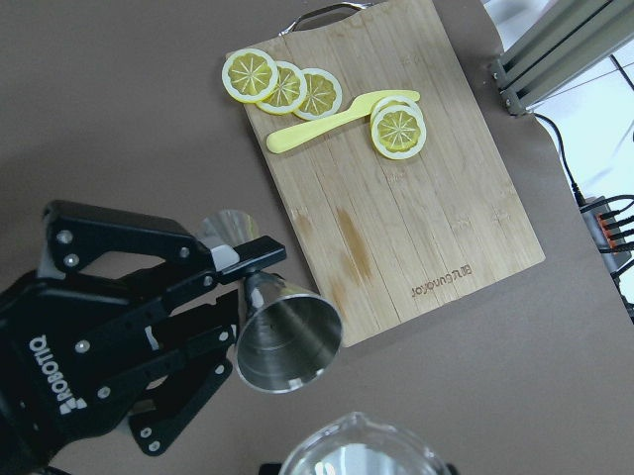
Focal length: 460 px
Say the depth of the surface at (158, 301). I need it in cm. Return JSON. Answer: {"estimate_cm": 20.1}
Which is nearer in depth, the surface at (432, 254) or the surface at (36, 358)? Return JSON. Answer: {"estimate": "surface at (36, 358)"}
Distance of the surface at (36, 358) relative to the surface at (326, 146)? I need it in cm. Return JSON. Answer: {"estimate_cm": 34.8}
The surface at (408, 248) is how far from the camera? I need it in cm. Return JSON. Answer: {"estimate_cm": 47.5}
